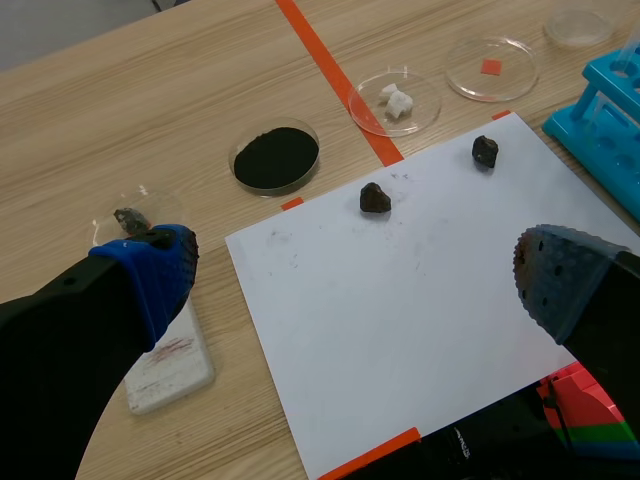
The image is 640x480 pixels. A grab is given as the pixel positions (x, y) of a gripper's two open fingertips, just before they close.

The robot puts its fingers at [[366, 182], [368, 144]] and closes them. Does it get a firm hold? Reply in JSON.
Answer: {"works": false, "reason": "misses"}

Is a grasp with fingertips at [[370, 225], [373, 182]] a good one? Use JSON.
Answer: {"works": true}

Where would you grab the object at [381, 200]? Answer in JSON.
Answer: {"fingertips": [[348, 204], [403, 201]]}

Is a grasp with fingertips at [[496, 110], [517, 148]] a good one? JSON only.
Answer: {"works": false, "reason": "misses"}

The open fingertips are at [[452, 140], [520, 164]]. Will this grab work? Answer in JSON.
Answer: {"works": true}

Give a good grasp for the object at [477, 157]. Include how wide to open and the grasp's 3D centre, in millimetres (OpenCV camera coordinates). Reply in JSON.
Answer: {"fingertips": [[467, 171], [500, 139]], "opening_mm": 48, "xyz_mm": [144, -83, 352]}

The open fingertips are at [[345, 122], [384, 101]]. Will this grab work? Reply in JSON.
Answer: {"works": false, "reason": "finger_hits_object"}

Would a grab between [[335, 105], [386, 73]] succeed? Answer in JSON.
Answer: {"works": false, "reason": "misses"}

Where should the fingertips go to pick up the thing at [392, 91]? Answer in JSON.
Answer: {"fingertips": [[375, 115], [412, 93]]}

